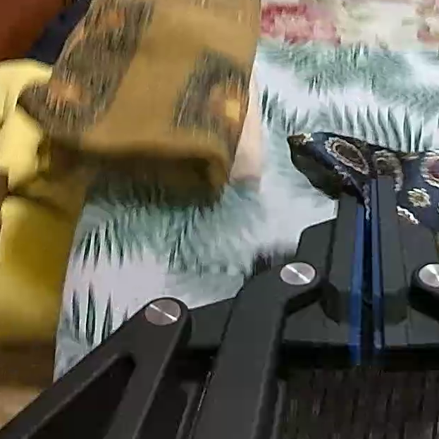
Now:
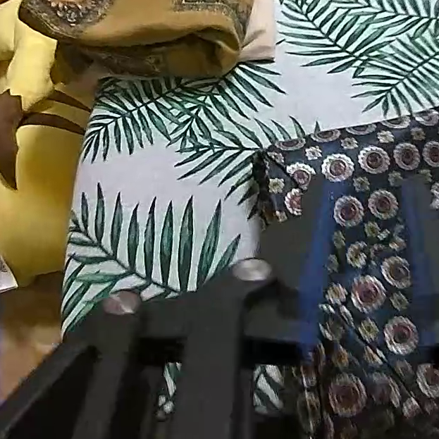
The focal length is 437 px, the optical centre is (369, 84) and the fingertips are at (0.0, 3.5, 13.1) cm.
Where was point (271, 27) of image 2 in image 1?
[259, 150]
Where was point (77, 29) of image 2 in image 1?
[73, 133]
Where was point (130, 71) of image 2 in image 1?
[121, 172]
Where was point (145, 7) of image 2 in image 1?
[140, 121]
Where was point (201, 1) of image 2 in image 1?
[195, 124]
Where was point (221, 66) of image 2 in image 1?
[210, 183]
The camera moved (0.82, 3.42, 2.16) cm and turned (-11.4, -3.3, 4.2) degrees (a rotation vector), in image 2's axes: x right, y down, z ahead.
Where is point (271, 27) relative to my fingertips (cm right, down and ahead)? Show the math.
Same point in image 1: (259, 150)
Lens distortion: too large to triangulate
Estimated depth ≈ 34.2 cm
Right of the camera ≈ -7.8 cm
Down from the camera ≈ -4.6 cm
Offset = (right, down, depth) − fingertips = (-7.8, -4.6, 34.2) − (0.0, 3.5, 13.1) = (-7.8, -8.1, 21.1) cm
Between the fingers? no
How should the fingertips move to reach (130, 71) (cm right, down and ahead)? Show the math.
Same point in image 1: (121, 172)
Lens distortion: too large to triangulate
Estimated depth ≈ 28.4 cm
Right of the camera ≈ -17.4 cm
Down from the camera ≈ -1.0 cm
Offset = (right, down, depth) − fingertips = (-17.4, -1.0, 28.4) − (0.0, 3.5, 13.1) = (-17.4, -4.5, 15.3) cm
Between the fingers? no
